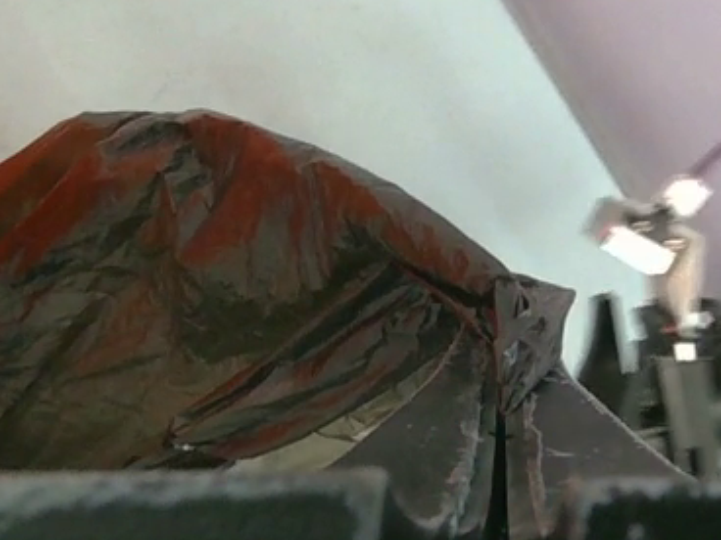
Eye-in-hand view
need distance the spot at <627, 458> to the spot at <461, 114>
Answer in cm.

73.1

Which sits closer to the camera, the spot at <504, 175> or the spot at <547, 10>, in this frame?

spot at <504, 175>

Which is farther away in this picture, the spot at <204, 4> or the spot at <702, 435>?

spot at <204, 4>

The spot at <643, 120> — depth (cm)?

86.9

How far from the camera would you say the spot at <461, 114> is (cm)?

78.8

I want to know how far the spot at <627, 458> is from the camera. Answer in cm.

8.0

